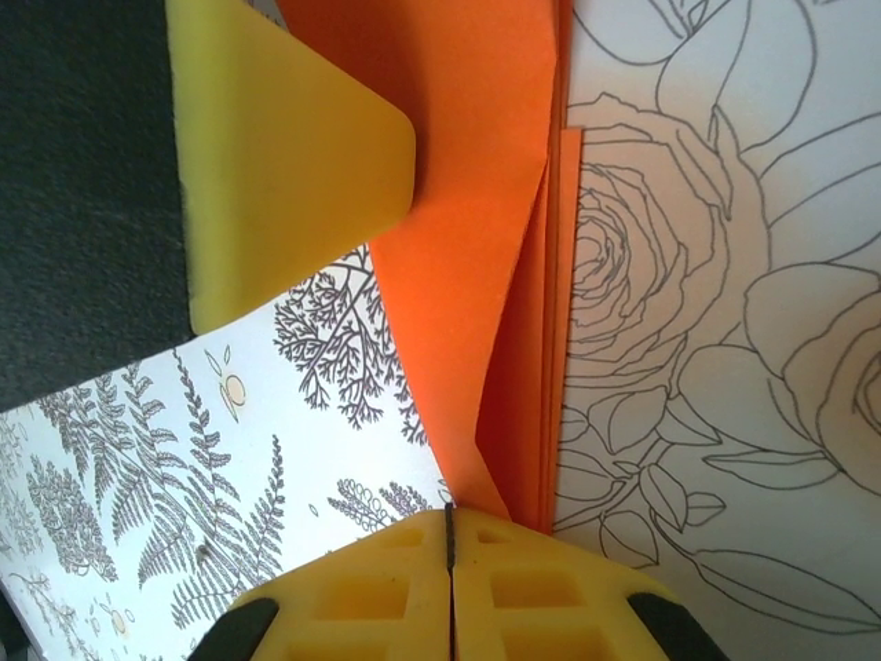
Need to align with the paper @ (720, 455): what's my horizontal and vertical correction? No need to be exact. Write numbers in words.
Thirty-four millimetres right, twenty-eight millimetres up
